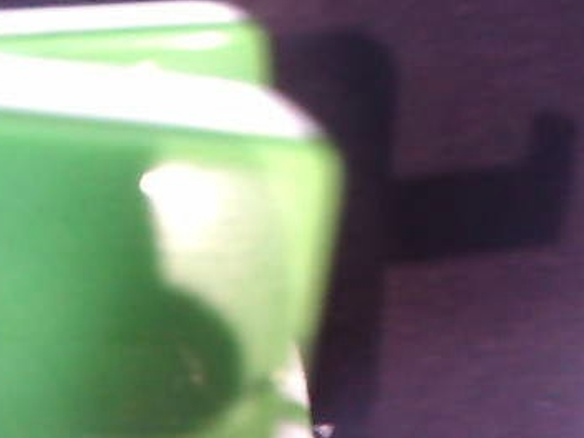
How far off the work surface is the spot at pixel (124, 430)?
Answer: ~4.6 centimetres
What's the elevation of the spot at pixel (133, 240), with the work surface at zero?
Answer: ~4.5 centimetres
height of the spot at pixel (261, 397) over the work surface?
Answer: ~4.7 centimetres
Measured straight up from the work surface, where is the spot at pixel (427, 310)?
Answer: ~0.0 centimetres
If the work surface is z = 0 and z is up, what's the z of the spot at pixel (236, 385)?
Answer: ~4.7 centimetres
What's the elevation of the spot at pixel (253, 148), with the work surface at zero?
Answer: ~4.6 centimetres
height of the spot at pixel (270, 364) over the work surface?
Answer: ~4.7 centimetres
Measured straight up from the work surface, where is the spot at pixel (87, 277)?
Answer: ~4.5 centimetres
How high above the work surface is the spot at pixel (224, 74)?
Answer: ~2.3 centimetres
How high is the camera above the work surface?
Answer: ~9.7 centimetres
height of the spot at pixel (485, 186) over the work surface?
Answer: ~0.0 centimetres
